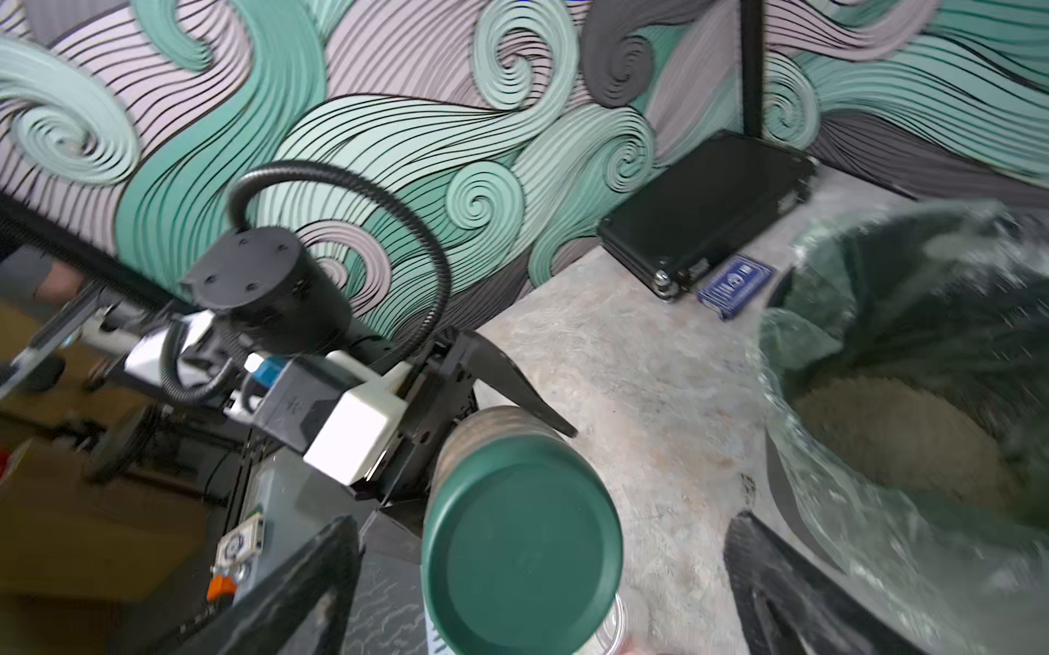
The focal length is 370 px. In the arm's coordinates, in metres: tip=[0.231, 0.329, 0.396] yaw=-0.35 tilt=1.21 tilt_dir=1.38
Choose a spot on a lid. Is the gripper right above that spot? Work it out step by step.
Lid: at (522, 545)
Where the gripper would land: (608, 579)
Gap right in the image ≈ -0.026 m
Gap up in the image ≈ 0.009 m
Image right, in the arm's axes = (cos(yaw), sin(yaw)) = (cos(-0.35), sin(-0.35)) = (0.939, -0.343)
Image up, in the arm's axes = (-sin(yaw), cos(yaw)) = (0.343, 0.939)
Move = gap right × image right + gap up × image up = -0.026 × (0.939, -0.343) + 0.009 × (0.343, 0.939) = (-0.021, 0.017) m
New position = tip + move = (0.231, 0.329) + (-0.021, 0.017) = (0.210, 0.346) m
Length of the move = √((-0.021)² + 0.017²) = 0.027 m
Lined up (within 0.02 m)? 0.027 ≥ 0.02, so no
